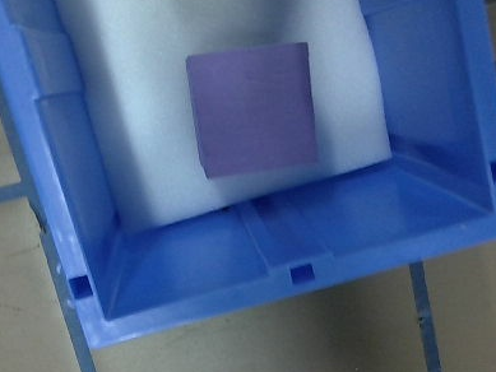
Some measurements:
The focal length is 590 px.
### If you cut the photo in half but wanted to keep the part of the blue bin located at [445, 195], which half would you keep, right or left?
right

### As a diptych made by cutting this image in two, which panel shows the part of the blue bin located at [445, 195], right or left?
right

